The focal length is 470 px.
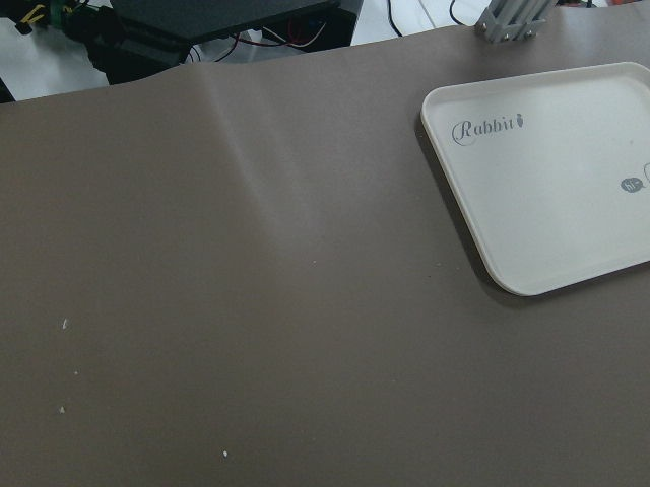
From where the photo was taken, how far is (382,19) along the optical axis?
25.89 inches

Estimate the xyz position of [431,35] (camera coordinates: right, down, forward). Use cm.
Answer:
(11.5, -23.0, 51.3)

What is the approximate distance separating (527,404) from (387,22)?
0.525 m

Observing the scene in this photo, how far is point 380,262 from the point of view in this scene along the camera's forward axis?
15.88 inches

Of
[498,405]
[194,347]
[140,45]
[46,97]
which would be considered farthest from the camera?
[140,45]

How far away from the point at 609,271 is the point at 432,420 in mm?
222

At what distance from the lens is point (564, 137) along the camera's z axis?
1.616ft

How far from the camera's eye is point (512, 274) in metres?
0.420

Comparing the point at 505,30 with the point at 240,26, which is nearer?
the point at 240,26

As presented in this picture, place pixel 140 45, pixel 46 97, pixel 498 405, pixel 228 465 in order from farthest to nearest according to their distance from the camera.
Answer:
pixel 140 45, pixel 46 97, pixel 498 405, pixel 228 465

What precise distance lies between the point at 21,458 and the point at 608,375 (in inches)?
17.76

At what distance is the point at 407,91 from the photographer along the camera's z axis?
47.8cm

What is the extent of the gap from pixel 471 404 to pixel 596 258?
0.635ft

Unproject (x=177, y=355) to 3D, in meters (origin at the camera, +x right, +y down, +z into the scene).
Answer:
(-0.108, 0.080, 0.346)

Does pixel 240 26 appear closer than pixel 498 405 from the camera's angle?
No

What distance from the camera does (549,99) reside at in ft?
1.665

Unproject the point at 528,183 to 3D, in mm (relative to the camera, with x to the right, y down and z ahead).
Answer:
(199, -62, 462)

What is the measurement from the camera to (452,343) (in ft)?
1.272

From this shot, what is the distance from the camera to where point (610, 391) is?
1.305ft

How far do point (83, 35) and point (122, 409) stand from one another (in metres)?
0.372

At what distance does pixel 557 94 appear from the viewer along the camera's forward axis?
0.513 m

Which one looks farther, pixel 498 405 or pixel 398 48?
pixel 398 48

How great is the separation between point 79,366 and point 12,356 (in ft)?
0.148
